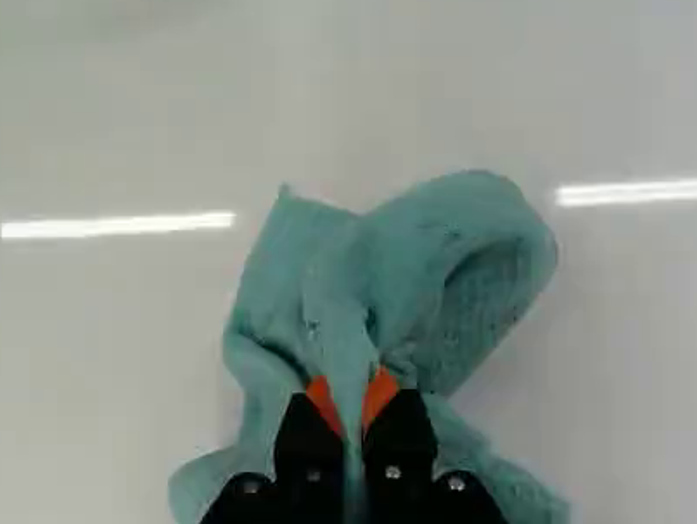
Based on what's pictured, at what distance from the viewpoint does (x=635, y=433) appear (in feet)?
0.698

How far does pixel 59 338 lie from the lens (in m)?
0.286

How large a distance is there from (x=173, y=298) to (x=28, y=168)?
0.566 feet

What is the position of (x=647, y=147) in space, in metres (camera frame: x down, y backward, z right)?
(-0.069, -0.258, 0.183)

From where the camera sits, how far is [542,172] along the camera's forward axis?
0.264 meters

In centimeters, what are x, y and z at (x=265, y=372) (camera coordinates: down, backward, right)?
(6.0, -21.6, -4.5)

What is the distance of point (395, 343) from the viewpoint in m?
0.207

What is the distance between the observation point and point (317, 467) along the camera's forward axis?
5.96 inches

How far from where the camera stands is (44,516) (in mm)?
247

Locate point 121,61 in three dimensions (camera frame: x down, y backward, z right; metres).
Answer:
(-0.158, -0.346, -0.180)

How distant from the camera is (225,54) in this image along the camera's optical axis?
33.0 centimetres

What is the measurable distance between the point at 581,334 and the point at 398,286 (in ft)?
0.385

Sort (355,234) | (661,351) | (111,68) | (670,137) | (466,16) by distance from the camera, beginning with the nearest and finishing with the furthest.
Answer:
(355,234), (661,351), (670,137), (466,16), (111,68)

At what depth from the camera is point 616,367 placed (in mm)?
224

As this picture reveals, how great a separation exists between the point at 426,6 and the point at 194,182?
20.7cm

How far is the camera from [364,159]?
287 mm

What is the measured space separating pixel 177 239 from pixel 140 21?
0.194m

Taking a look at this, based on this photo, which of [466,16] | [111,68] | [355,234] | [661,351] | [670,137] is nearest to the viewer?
[355,234]

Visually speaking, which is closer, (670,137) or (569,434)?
(569,434)

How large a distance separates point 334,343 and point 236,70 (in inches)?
9.43

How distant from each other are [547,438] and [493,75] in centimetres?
23.3

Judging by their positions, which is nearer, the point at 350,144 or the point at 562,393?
the point at 562,393

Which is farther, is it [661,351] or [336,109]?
[336,109]
